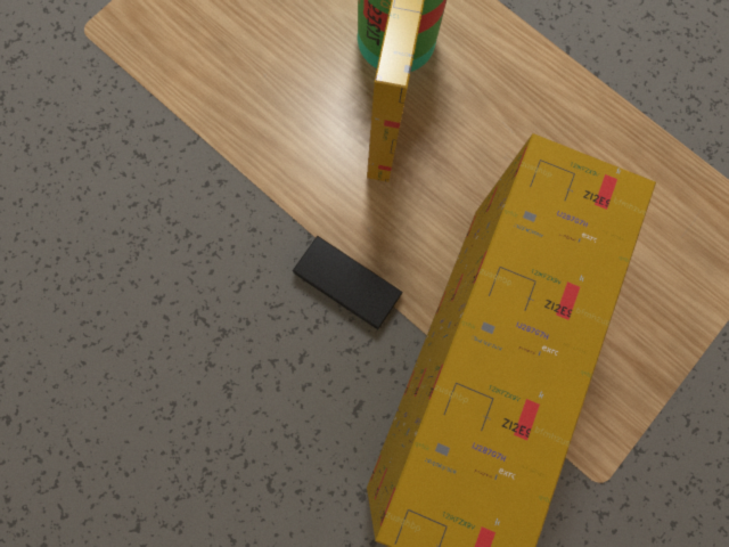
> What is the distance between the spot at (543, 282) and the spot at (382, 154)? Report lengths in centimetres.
13.7
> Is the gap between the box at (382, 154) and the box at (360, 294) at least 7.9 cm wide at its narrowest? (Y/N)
N
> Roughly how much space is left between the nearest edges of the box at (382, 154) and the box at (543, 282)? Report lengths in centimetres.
6.2
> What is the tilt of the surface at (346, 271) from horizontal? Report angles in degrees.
0
